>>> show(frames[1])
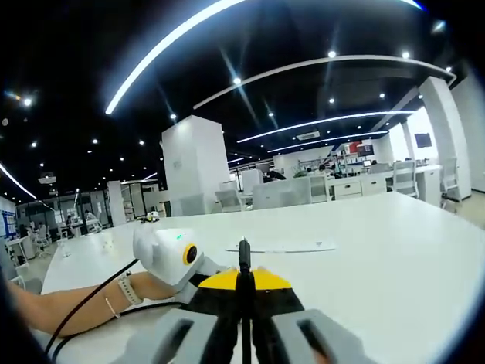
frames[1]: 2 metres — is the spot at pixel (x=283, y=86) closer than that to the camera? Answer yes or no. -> No
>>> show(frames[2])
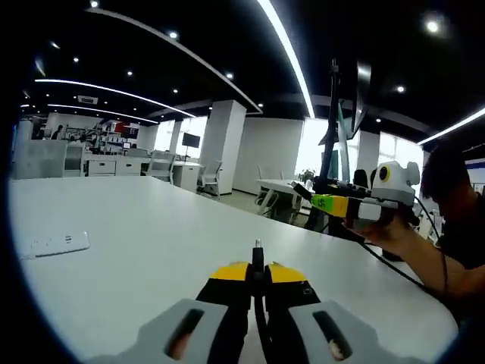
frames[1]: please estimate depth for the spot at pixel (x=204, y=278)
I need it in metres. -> It's about 0.19 metres away.
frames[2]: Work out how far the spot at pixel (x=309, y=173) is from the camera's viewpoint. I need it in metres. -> I'd estimate 2.61 metres.
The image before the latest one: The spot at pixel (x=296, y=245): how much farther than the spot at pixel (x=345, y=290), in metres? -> The spot at pixel (x=296, y=245) is 0.22 metres farther back.
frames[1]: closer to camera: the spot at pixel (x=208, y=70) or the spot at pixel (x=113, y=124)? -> The spot at pixel (x=208, y=70) is nearer the lens.
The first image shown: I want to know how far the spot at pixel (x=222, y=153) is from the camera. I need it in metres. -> Maybe 3.66 metres.
